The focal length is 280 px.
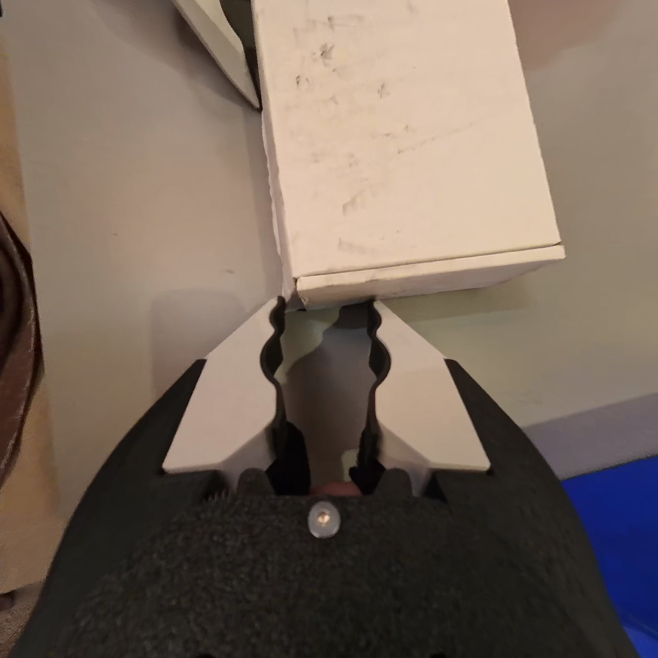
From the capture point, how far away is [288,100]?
0.109 meters

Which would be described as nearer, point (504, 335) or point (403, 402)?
point (403, 402)

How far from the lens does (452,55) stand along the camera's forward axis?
0.369ft

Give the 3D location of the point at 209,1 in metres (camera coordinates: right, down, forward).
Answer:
(-0.056, -0.153, 0.129)

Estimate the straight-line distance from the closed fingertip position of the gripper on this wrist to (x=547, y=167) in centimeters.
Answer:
15.7

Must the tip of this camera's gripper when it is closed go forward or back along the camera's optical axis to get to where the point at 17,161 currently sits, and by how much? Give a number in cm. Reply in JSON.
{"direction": "forward", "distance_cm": 5.9}

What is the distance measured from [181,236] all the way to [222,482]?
5.73 inches

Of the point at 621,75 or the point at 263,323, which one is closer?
the point at 263,323

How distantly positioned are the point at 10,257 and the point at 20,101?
110 mm

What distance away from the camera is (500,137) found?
0.362 ft

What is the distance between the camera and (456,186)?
0.108 meters

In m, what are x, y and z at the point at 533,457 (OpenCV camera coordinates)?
(0.047, 0.029, 0.064)

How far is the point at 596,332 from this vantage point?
0.158 metres

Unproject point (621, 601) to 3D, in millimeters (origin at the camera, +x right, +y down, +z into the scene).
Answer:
(83, 78, 78)

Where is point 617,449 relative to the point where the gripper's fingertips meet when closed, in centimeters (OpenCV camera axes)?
(16.1, 8.2, 0.1)

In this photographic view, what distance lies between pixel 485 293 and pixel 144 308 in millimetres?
195

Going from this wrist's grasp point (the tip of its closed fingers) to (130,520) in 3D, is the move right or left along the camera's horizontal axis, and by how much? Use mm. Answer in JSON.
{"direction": "left", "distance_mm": 37}

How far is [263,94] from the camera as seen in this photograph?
0.133 m

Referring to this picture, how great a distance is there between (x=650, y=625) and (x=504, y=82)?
18.1 cm

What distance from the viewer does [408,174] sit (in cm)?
10.8

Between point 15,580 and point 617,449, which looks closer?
point 617,449

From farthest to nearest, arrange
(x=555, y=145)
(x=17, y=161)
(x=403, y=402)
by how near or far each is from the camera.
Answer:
(x=17, y=161) → (x=555, y=145) → (x=403, y=402)

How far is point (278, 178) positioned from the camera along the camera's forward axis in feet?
0.356

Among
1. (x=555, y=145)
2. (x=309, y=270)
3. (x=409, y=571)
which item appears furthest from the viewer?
(x=555, y=145)

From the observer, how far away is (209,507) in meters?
0.051

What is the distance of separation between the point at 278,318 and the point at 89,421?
12.5 cm

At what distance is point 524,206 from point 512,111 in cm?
4.0
